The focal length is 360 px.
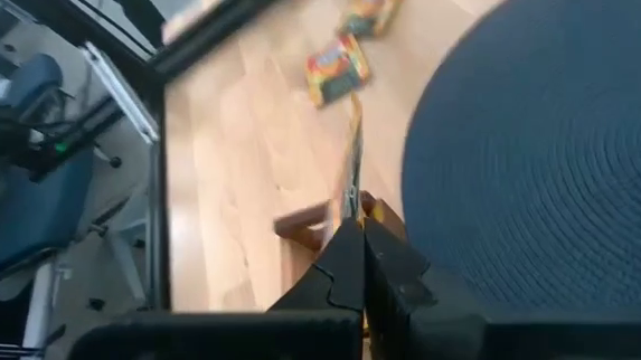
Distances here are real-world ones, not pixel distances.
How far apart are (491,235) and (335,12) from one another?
1.048 ft

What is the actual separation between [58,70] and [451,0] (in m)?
2.405

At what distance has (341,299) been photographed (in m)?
0.061

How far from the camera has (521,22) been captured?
28.9 cm

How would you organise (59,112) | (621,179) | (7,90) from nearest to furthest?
(621,179), (7,90), (59,112)

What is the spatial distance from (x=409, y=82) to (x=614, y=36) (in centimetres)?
15.0

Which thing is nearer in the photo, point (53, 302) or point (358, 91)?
point (358, 91)

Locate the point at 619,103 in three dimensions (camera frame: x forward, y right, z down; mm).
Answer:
(226, 194, -50)

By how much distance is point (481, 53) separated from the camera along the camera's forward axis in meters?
0.296

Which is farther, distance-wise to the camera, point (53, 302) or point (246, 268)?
point (53, 302)

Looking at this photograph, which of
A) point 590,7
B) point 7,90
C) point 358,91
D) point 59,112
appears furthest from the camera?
point 59,112

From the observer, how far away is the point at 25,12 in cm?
43.6

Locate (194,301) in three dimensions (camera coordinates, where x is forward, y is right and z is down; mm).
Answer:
(335, -115, 111)

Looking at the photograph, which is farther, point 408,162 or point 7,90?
point 7,90

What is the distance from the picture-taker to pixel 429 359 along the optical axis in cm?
5.3

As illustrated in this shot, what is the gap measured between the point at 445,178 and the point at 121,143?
228.1cm

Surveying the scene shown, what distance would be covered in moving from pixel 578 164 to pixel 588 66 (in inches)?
3.09

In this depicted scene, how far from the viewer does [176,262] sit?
37.1 cm

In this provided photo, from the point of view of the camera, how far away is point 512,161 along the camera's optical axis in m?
0.244

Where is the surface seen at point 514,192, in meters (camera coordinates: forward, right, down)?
(0.235, 0.129, 0.009)

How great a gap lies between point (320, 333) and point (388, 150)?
27.6 centimetres

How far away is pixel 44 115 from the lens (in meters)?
1.998

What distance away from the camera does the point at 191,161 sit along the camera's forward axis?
43.6cm
